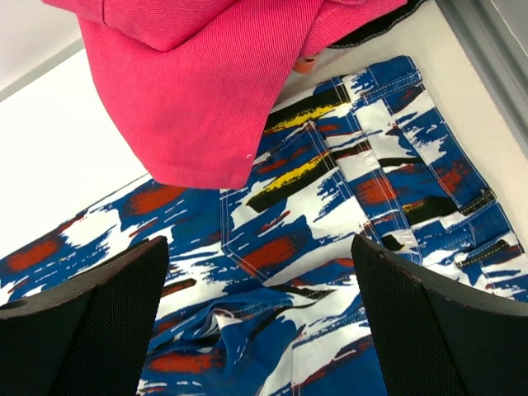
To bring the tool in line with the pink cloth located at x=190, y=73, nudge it left.
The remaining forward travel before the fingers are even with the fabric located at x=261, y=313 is 5.3 cm.
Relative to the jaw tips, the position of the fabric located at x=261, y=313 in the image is lower.
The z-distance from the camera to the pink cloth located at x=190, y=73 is 21.7 cm.
